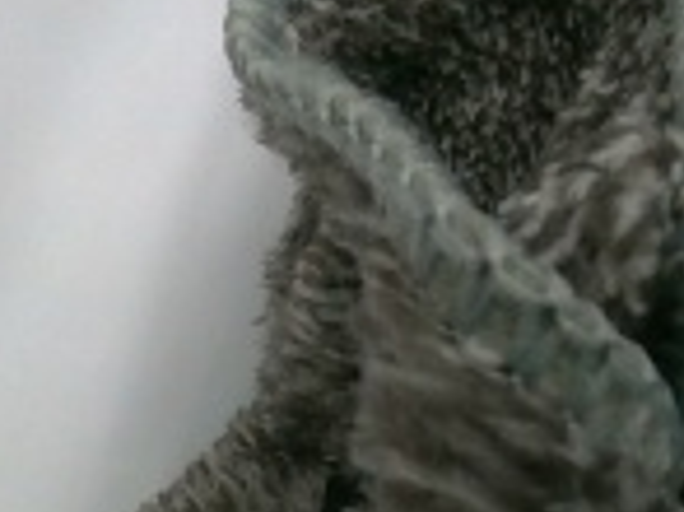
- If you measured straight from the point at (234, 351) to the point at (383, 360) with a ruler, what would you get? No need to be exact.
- The 3D distance between the point at (234, 351) and the point at (383, 360) comes to 13 cm.
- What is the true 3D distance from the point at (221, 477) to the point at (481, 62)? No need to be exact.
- From the point at (221, 477) to the point at (481, 62) it is 6 cm.
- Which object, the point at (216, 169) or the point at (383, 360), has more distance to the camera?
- Of the point at (216, 169) and the point at (383, 360), the more distant from the viewpoint is the point at (216, 169).
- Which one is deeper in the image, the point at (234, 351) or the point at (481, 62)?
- Seen from the camera, of the point at (481, 62) and the point at (234, 351) the further one is the point at (234, 351).
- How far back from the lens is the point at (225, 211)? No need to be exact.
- Measured from the camera, the point at (225, 211) is 23 cm away.
